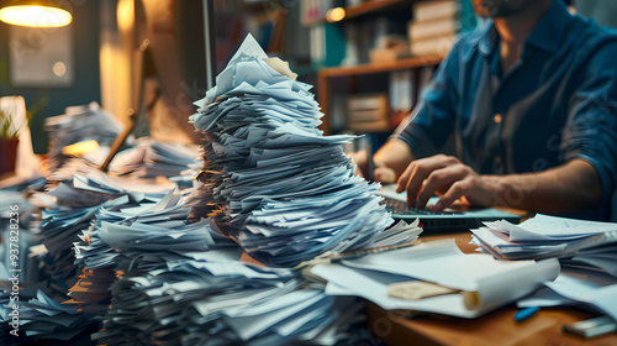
Input: How wide does the towering stack of paper at 278,167 measure? Report lengths in meters. Just the number.
Output: 0.291
Input: Find the real distance, not the image one, between the towering stack of paper at 278,167 and the white document on desk at 443,273. Report lengths in meters. Just the number.
Output: 0.264
Input: Compute the real length of the white document on desk at 443,273. Report lengths in meters. Just the number.
Output: 0.299
